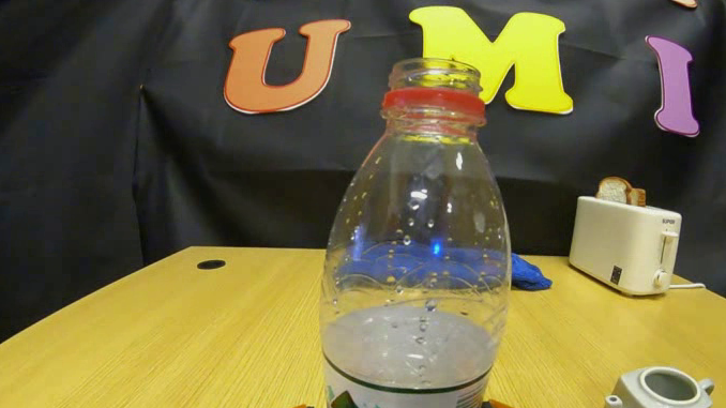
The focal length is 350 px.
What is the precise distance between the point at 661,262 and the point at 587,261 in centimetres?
13.9

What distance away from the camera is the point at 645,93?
0.52 metres

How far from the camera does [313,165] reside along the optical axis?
647mm

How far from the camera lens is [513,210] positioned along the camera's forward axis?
1.932ft

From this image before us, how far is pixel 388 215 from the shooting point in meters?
0.09

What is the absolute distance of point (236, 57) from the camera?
26.55 inches

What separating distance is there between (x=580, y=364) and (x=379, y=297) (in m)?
0.26

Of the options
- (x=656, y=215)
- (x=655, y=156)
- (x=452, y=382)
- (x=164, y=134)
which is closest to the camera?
(x=452, y=382)

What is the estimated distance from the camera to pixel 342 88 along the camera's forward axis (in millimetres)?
630

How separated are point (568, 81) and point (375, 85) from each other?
0.37 meters

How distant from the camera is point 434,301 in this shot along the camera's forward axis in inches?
3.33

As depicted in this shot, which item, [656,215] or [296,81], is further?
[296,81]

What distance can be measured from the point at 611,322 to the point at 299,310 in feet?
1.20

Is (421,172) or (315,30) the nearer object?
(421,172)

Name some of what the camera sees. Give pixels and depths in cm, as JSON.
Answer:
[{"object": "desk", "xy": [126, 352], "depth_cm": 24.5}, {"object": "bottle", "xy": [414, 308], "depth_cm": 8.5}]

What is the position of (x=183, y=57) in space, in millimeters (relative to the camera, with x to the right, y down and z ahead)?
(-444, -435, 692)

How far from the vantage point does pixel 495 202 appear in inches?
3.63

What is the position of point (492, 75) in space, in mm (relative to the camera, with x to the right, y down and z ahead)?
(226, -284, 570)
